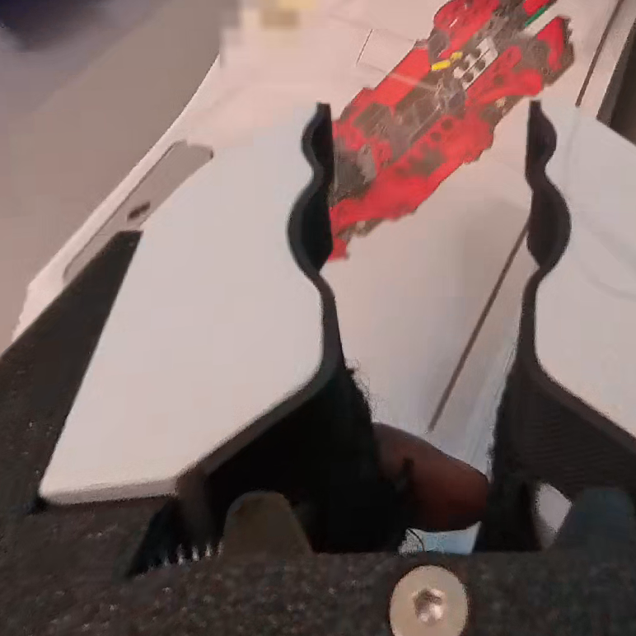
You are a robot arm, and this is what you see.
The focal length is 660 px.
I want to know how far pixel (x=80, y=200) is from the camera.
It's 9 in away.
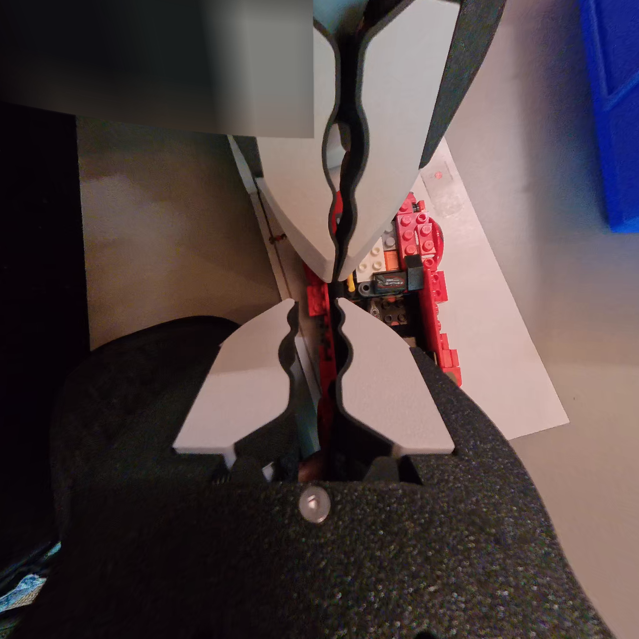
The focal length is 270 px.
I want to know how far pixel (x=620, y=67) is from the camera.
It's 5 in away.
